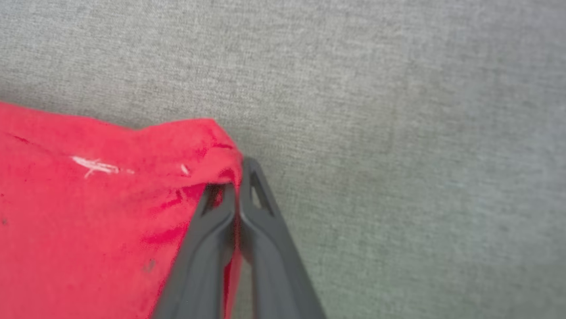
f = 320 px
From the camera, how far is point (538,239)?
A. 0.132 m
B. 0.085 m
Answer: A. 0.132 m
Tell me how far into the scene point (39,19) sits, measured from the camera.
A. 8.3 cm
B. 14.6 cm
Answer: B. 14.6 cm
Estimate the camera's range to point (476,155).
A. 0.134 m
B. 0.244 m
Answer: A. 0.134 m
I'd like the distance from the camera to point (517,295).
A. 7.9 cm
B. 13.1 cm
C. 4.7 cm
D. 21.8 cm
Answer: B. 13.1 cm
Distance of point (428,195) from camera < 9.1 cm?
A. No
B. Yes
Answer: A. No
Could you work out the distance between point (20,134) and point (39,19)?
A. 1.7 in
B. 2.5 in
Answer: B. 2.5 in
